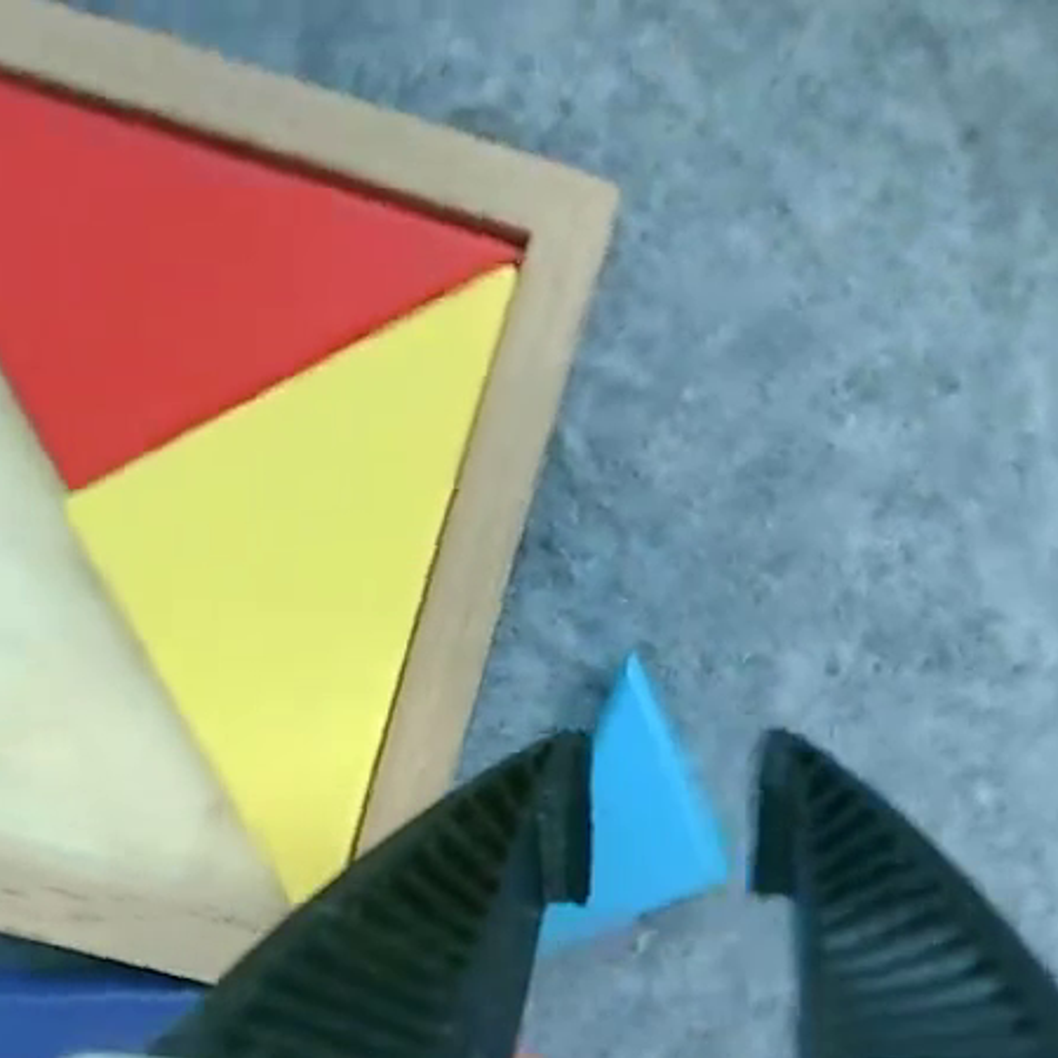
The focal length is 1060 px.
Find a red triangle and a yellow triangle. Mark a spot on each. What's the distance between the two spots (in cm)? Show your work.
Red triangle: at (149, 271), depth ≈ 14.4 cm
Yellow triangle: at (264, 551), depth ≈ 14.5 cm
Offset across the image ≈ 4.1 cm
Depth offset = 14.5 − 14.4 = 0.1 cm
Distance = √(offset across the image² + depth offset²) = √(4.1² + 0.1²) = 4.1 cm
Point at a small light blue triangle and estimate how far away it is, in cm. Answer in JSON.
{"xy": [657, 835], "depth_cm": 14.9}
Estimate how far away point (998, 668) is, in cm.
15.6
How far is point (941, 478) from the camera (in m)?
0.15
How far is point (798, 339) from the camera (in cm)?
15.4
